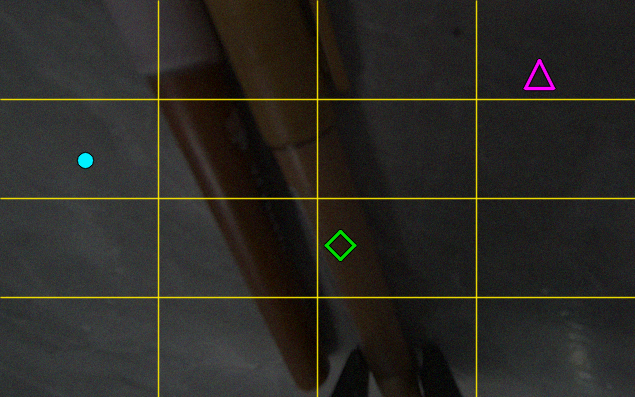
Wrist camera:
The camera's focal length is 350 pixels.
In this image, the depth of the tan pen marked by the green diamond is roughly 70mm.
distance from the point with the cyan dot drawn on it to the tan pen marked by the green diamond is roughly 63mm
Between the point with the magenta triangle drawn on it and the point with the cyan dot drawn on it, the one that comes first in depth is the point with the magenta triangle drawn on it.
